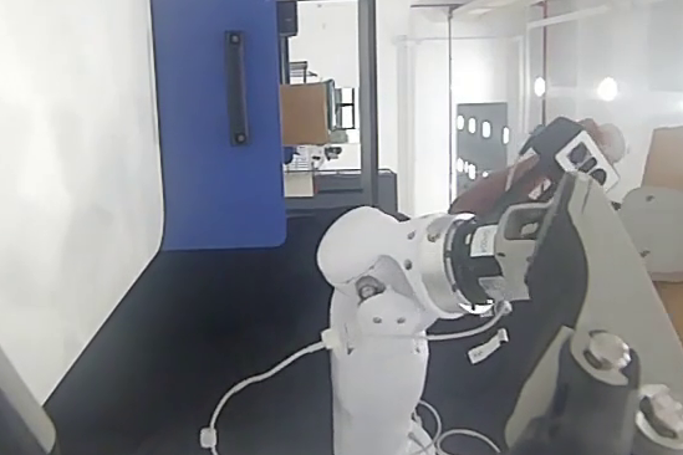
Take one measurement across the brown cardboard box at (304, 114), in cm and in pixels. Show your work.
Physical size ≈ 8.1 cm
Edges: (303, 84), (305, 143)
Apparent size = sqrt((305 - 303)^2 + (143 - 84)^2) = 59 px
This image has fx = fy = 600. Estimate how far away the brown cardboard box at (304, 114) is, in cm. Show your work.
Depth = focal length * physical size / apparent size = 600 * 8.1 / 59 = 82.4 cm
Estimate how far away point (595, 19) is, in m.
7.140
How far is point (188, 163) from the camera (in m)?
0.737
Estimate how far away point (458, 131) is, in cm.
771.4
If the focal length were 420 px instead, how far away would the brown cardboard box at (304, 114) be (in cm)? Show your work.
Depth = focal length * physical size / apparent size = 420 * 8.1 / 59 = 57.7 cm
